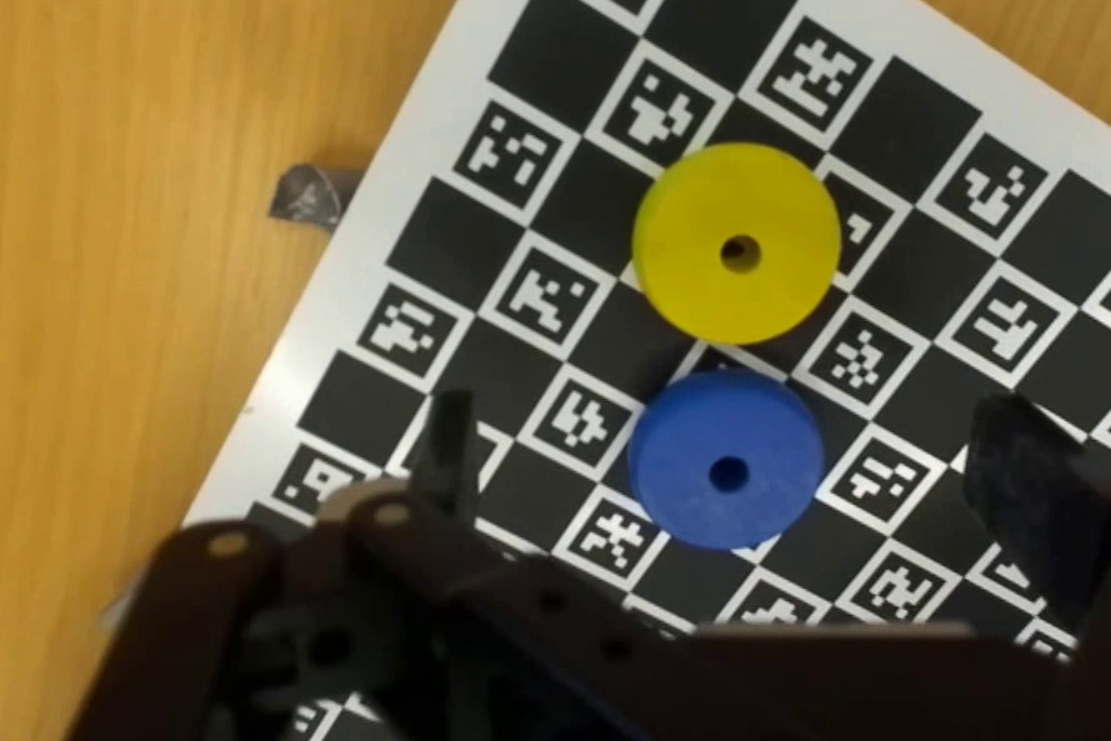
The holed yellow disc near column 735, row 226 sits 16 centimetres from the camera.
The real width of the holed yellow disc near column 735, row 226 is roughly 4 centimetres.
